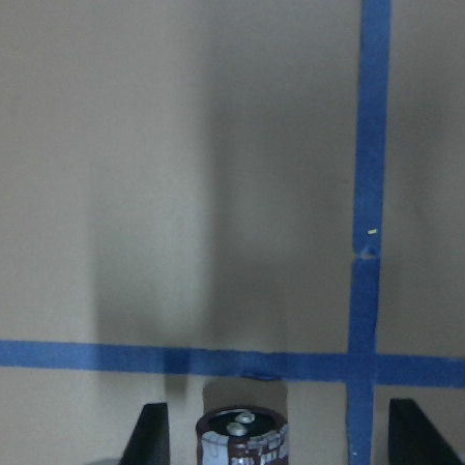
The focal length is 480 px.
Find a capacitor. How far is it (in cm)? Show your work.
Pixel: (241, 452)
Endpoints: (197, 451), (288, 451)
Apparent size = 288 − 197 = 91 px
True size ≈ 2.9 cm
Distance from the camera = focal length × true size ÷ apparent size = 480 × 2.9 ÷ 91 = 15.3 cm
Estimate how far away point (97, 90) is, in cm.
17.2
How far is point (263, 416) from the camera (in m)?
0.165
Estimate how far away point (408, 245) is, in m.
0.169
